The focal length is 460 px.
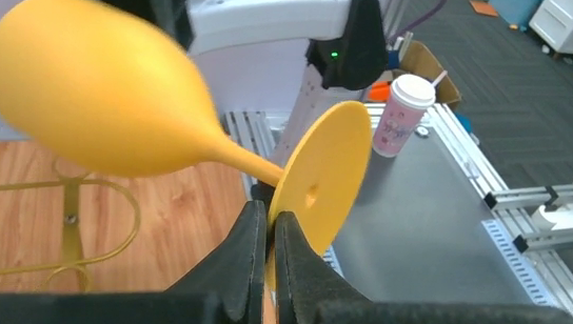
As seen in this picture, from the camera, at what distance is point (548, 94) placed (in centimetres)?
311.0

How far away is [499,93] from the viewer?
9.756 feet

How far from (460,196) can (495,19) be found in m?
3.42

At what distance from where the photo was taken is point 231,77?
93.2cm

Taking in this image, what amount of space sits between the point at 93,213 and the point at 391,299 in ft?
1.69

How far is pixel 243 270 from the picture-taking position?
0.09m

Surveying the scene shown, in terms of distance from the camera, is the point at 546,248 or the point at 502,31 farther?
the point at 502,31

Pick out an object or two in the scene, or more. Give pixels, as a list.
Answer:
- yellow wine glass [90,85]

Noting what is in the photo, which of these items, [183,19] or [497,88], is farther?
[497,88]

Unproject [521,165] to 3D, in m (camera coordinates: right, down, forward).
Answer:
(1.272, 0.019, 2.490)

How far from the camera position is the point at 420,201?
93.4cm

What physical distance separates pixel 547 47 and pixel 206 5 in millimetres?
3866

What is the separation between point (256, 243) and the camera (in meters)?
0.10

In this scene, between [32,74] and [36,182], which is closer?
[32,74]

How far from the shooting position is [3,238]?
0.68 metres

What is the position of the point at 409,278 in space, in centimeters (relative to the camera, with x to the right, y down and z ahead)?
(21.2, 20.1, 79.6)

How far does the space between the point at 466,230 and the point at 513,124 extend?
213.6 centimetres

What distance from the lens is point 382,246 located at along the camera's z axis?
83.1cm
